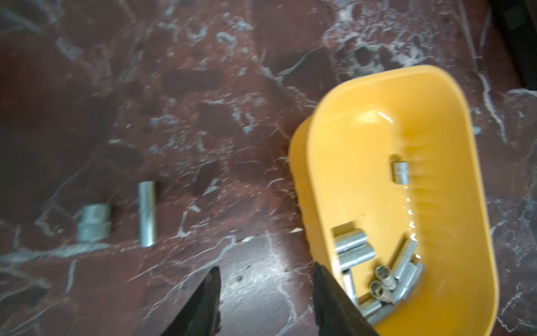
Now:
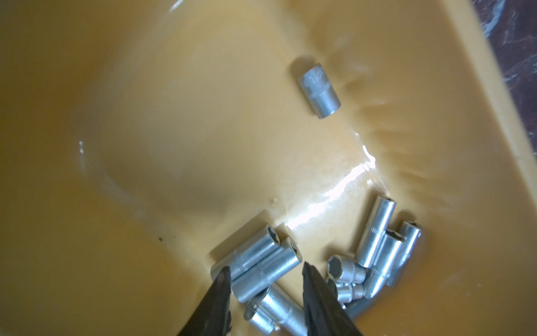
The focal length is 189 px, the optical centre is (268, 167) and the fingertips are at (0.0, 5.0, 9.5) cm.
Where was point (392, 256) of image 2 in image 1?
[410, 277]
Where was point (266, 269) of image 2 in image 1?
[356, 253]
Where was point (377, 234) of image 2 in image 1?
[406, 260]
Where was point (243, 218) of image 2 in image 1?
[348, 218]
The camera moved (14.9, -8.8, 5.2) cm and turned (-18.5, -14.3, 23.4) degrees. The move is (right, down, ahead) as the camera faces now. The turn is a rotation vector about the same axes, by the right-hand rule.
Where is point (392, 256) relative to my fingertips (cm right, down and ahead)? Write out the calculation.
Same point in image 1: (410, 277)
Lens distortion: small
Corrected for the turn = (410, 277) rotated by (18.5, 14.3, -23.4) degrees = (512, 142)
Parallax in x = 512 - 392 = 120 px
Pixels from centre = 512 - 268 = 244 px
Depth = (focal length * move right - pixels from centre * move ahead) / parallax = (189 * 14.9 - 244 * 5.2) / 120 = (2816.1 - 1268.8) / 120 = 1547.3 / 120 = 12.9 cm
Right of the camera ~ 8.5 cm
Down from the camera ~ 5.7 cm
Offset = (right, down, depth) - fingertips = (8.5, 5.7, 12.9) - (0.0, 5.0, 9.5) = (8.5, 0.7, 3.4) cm
Would the fingertips close on that exact spot? no
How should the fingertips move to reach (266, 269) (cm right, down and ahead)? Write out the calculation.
Same point in image 1: (356, 253)
Lens distortion: small
Corrected for the turn = (356, 253) rotated by (18.5, 14.3, -23.4) degrees = (432, 141)
Parallax in x = 432 - 266 = 166 px
Pixels from centre = 432 - 268 = 164 px
Depth = (focal length * move right - pixels from centre * move ahead) / parallax = (189 * 14.9 - 164 * 5.2) / 166 = (2816.1 - 852.8) / 166 = 1963.3 / 166 = 11.8 cm
Right of the camera ~ -0.1 cm
Down from the camera ~ 5.9 cm
Offset = (right, down, depth) - fingertips = (-0.1, 5.9, 11.8) - (0.0, 5.0, 9.5) = (-0.1, 0.9, 2.3) cm
Would the fingertips close on that exact spot? no
